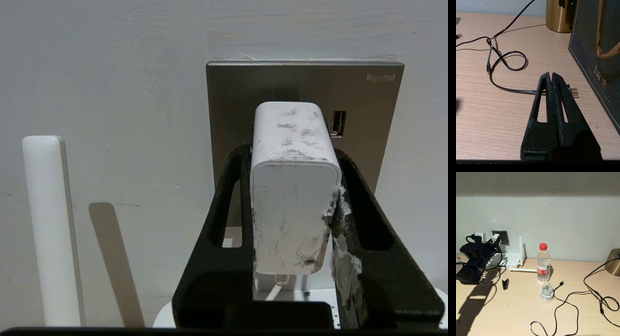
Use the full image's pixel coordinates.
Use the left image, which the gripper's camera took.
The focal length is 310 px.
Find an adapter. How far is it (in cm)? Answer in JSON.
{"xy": [292, 184], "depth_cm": 9.4}
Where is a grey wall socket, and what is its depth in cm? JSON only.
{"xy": [366, 113], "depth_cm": 13.4}
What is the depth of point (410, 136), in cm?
15.2
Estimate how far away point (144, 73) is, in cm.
13.3
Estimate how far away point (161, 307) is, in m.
0.22
